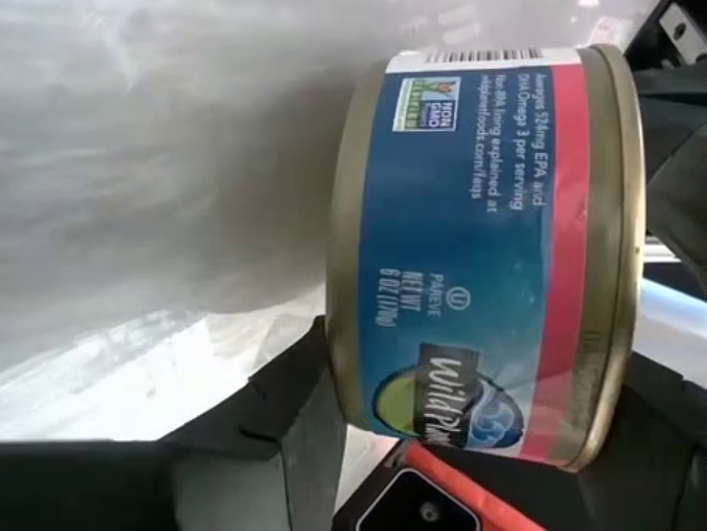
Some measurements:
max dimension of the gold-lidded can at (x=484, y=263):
0.067 m.
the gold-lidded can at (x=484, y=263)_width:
0.043 m.
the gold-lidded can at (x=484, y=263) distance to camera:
0.070 m.
